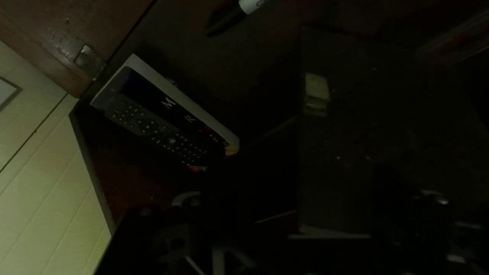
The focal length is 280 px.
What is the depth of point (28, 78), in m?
0.811
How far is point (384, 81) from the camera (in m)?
0.252
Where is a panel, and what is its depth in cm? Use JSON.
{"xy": [336, 141], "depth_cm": 19.9}
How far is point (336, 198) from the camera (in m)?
0.170
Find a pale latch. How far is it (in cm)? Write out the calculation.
Location: (317, 89)
Edges: (304, 94), (330, 95)
Size in pixels = √((330 - 304)² + (95 - 94)²) = 26 px
True size ≈ 2.2 cm
Depth = focal length · true size / size in pixels = 280 · 2.2 / 26 = 23.7 cm
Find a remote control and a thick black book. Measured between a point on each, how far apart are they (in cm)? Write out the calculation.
Remote control: pixel (160, 131), depth ≈ 37.6 cm
Thick black book: pixel (153, 86), depth ≈ 35.1 cm
Gap across the image ≈ 5.6 cm
Depth gap = 37.6 - 35.1 = 2.5 cm
Total distance = √(gap across the image² + depth gap²) = √(5.6² + 2.5²) = 6.1 cm
